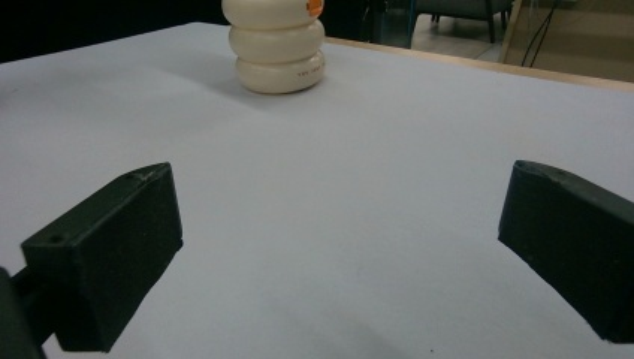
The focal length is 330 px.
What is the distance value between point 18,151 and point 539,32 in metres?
1.583

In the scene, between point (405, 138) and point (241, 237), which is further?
point (405, 138)

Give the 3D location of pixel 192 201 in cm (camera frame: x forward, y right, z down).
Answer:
(21.5, -8.2, 1.4)

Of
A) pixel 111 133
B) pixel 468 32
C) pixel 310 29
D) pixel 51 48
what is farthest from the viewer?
pixel 468 32

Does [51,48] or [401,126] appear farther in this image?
[51,48]

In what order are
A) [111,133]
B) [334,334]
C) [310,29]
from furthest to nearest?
1. [310,29]
2. [111,133]
3. [334,334]

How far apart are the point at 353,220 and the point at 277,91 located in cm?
20.5

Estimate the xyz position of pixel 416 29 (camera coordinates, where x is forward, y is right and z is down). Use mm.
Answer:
(3621, 1130, -1696)

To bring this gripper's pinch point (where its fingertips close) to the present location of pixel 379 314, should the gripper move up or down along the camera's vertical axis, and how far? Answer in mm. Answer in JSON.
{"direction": "down", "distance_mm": 52}

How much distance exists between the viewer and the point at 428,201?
0.665 feet

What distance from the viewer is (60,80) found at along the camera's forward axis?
1.401ft

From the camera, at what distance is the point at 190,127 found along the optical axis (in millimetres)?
301

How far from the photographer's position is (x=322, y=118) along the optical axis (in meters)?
0.303

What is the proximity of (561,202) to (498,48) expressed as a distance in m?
3.443

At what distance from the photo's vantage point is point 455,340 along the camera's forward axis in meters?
0.134

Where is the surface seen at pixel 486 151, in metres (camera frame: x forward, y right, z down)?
(0.245, 0.130, -0.022)

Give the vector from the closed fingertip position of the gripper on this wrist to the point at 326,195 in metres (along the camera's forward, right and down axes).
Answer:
(0.100, -0.002, 0.002)

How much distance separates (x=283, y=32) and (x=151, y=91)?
0.579 feet

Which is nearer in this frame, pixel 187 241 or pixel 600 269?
pixel 600 269

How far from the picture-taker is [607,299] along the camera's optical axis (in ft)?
0.211

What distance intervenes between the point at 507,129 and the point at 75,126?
0.397 m

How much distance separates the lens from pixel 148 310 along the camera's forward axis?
151mm

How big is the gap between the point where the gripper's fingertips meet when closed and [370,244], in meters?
0.074

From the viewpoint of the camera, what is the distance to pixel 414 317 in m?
0.143

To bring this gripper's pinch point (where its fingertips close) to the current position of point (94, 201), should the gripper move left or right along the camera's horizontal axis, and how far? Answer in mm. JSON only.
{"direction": "left", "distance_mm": 56}

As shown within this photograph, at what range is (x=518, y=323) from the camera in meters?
0.138

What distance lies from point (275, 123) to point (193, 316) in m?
0.191
